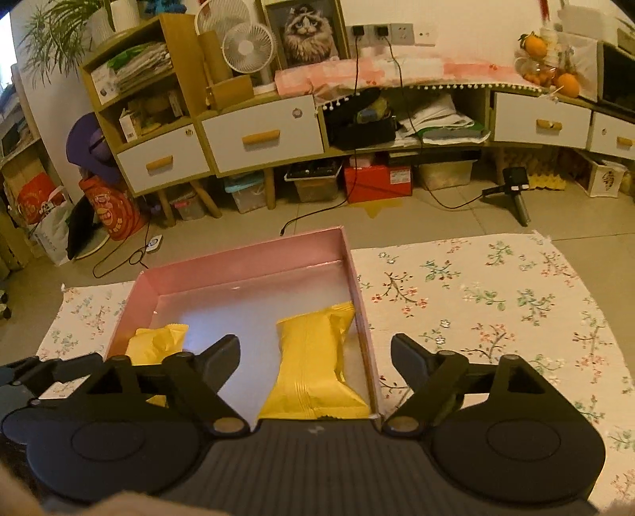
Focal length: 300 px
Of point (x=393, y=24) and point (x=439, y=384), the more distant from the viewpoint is point (x=393, y=24).
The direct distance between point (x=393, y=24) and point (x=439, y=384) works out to 1.167m.
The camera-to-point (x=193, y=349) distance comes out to 0.277m.
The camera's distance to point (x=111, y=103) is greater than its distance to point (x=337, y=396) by 0.564m.
